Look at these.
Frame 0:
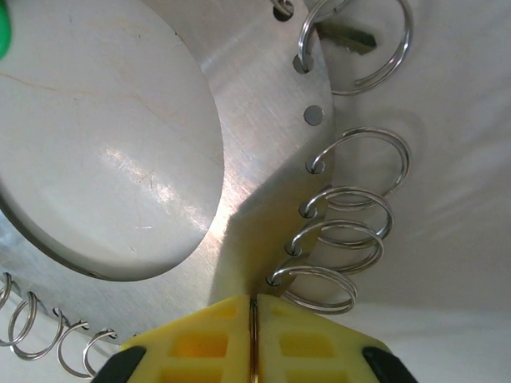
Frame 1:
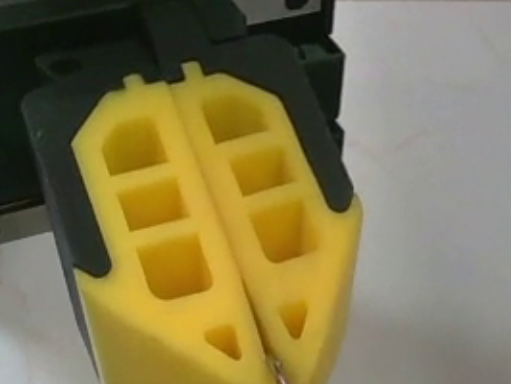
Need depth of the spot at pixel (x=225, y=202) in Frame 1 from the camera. About 0.127 metres
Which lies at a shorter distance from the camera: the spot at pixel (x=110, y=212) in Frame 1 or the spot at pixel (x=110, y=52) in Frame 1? The spot at pixel (x=110, y=212) in Frame 1
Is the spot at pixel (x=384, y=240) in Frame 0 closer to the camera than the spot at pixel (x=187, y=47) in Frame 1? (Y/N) Y
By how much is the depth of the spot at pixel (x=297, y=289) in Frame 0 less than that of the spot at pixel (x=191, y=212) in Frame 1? 0.028 metres
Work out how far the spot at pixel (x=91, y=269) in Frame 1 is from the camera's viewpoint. About 0.118 metres
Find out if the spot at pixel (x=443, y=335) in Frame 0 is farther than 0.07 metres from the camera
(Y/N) Y
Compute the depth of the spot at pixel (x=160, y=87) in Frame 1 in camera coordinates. About 0.138 metres
